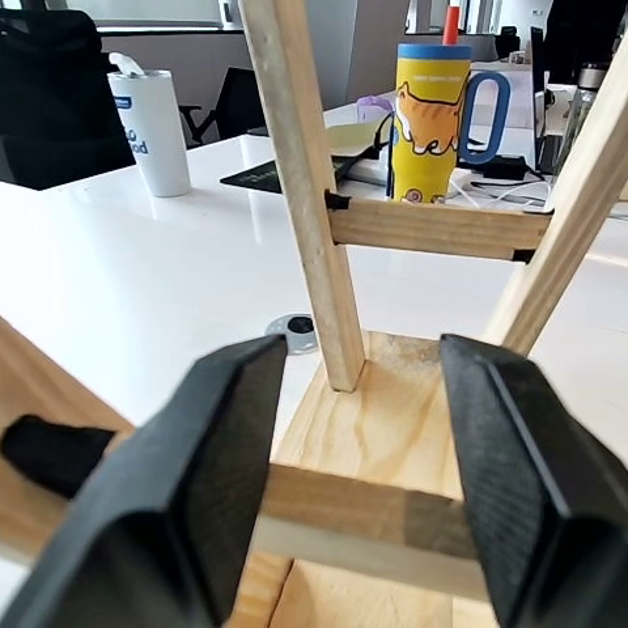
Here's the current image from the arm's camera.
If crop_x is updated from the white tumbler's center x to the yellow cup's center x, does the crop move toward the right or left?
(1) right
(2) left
1

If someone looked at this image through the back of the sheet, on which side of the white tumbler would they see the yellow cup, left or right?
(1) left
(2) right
1

